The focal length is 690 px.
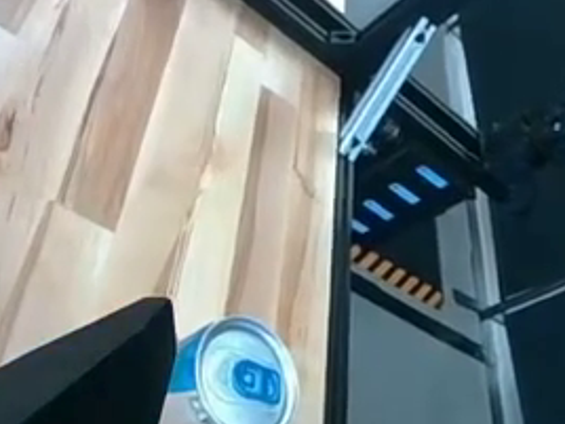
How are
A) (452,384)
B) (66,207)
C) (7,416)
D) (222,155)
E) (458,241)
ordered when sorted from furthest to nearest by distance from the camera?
(458,241) → (452,384) → (222,155) → (66,207) → (7,416)

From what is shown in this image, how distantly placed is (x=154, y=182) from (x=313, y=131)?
203 mm

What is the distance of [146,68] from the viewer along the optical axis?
52.2 cm

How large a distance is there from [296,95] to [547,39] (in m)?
2.361

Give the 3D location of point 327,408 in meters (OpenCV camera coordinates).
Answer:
(0.033, 0.141, 0.490)

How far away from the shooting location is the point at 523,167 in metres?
0.800

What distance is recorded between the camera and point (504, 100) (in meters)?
2.699

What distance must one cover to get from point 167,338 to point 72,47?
419 mm

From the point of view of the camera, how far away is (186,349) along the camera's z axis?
0.281m

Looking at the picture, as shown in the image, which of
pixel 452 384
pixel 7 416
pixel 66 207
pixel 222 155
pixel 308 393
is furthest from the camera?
pixel 452 384

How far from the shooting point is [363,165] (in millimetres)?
775

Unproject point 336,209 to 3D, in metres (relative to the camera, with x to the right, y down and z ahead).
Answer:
(0.048, -0.002, 0.603)

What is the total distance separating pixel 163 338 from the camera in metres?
0.103

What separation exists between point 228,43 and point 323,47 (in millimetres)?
120

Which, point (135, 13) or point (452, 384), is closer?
point (135, 13)

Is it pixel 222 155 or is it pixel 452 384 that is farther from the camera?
pixel 452 384

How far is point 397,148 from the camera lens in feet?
2.471

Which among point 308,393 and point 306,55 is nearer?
point 308,393

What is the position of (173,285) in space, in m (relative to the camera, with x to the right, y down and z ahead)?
(-0.069, 0.047, 0.449)

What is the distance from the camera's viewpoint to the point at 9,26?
0.456 m

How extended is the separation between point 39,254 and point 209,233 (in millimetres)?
126

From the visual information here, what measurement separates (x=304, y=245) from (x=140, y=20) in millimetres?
218

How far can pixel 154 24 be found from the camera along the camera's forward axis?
553 mm
